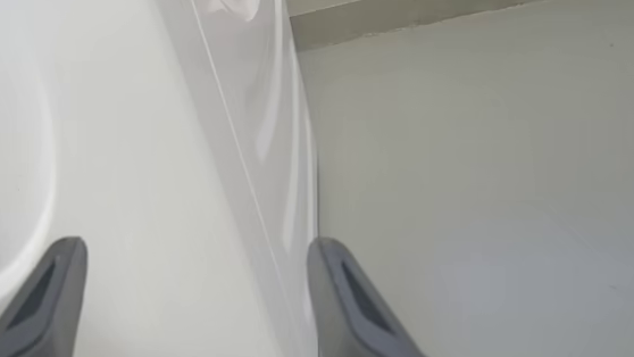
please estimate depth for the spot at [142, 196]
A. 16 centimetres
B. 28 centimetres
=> B
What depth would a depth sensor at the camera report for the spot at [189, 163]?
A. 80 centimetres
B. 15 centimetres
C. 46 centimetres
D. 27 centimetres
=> D
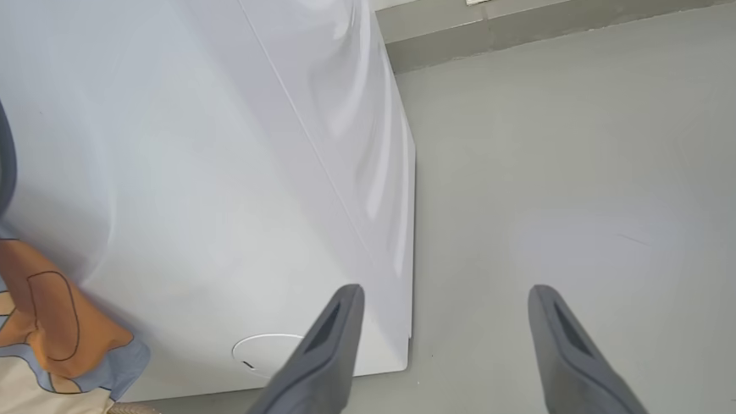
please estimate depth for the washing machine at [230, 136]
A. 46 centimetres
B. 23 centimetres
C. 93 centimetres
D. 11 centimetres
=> B
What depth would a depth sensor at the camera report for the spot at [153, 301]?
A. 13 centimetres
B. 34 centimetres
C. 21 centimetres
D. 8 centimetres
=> B
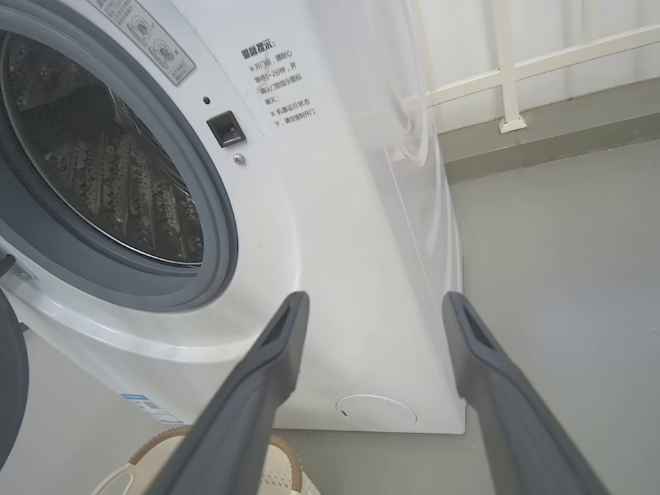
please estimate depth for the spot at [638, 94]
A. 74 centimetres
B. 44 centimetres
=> A
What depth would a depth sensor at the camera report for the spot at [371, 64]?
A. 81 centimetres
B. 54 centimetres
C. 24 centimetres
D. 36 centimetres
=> C
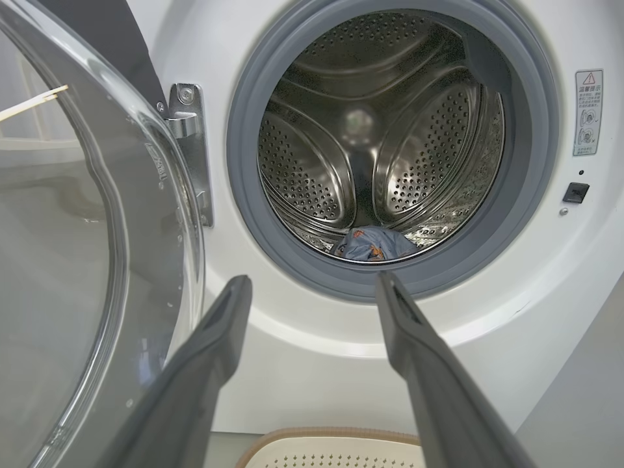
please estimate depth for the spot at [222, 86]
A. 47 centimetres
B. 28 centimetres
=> B
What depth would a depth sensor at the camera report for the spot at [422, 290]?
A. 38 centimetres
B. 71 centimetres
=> A
